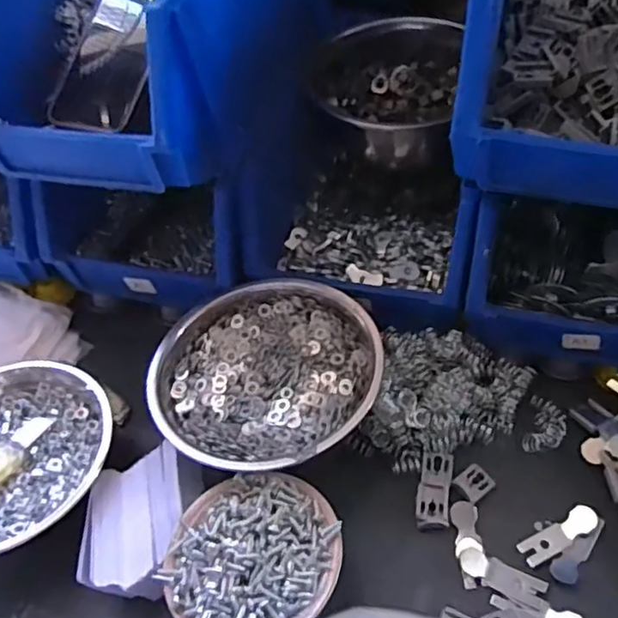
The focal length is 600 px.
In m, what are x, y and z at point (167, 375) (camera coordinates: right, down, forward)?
(-0.116, 0.057, 0.518)

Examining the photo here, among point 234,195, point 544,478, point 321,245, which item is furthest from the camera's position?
point 321,245

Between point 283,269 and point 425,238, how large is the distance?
144 millimetres

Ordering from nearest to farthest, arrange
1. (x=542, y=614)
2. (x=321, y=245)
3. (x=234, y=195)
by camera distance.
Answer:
(x=542, y=614)
(x=234, y=195)
(x=321, y=245)

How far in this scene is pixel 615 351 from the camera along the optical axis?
48.3cm

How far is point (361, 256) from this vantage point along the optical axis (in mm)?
578

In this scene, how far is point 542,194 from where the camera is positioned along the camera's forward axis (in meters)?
0.417

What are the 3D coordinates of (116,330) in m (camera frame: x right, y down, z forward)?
(-0.194, 0.024, 0.643)

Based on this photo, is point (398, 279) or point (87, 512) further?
point (398, 279)

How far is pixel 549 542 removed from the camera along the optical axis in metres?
0.430

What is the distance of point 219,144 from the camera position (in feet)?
1.662

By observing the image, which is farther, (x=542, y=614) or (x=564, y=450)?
(x=564, y=450)

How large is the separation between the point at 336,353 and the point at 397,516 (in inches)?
5.60

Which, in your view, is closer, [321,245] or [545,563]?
[545,563]

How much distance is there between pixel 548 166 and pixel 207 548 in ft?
1.159

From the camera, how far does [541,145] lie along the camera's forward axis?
403 mm

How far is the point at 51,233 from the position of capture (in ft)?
1.980

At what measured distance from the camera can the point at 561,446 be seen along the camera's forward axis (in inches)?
18.69

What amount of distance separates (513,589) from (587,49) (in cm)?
40.5

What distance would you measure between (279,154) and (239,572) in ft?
1.213

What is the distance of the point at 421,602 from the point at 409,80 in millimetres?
496

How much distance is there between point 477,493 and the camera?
462mm

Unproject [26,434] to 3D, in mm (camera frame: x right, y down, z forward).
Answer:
(-234, 107, 531)
